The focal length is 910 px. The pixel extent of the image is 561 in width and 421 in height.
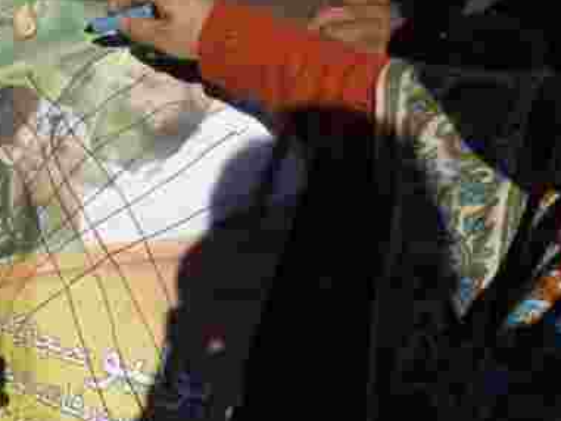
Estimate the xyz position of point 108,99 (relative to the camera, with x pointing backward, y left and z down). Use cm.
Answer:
(-185, 36, -23)

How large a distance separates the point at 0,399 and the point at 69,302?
28cm

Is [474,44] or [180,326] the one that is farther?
[474,44]

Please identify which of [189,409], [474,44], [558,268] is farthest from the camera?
[474,44]

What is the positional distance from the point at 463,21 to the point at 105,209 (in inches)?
58.7

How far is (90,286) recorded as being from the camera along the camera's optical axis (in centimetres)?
180

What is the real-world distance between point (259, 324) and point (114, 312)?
0.95 ft

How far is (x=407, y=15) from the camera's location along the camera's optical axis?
162 inches

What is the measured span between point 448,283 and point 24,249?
874 mm

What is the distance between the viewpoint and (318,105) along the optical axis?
1.69 meters

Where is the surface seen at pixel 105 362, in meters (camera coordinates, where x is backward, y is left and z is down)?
(-1.79, 0.35, 0.30)

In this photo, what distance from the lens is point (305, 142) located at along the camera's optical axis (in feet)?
5.76

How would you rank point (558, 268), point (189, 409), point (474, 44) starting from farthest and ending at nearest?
point (474, 44), point (189, 409), point (558, 268)

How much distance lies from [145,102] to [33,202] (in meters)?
0.33

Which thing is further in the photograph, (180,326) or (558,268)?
(180,326)

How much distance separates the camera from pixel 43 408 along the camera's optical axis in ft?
6.07

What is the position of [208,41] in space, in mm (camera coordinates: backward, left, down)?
(-1695, 137, -319)

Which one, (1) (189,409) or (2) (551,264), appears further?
(1) (189,409)

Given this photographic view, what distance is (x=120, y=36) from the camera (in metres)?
1.87

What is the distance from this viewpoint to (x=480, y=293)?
1.54 meters

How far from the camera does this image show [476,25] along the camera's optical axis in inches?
98.3

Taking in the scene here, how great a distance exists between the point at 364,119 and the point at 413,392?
1.59ft

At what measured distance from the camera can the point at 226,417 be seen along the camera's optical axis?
1.76m
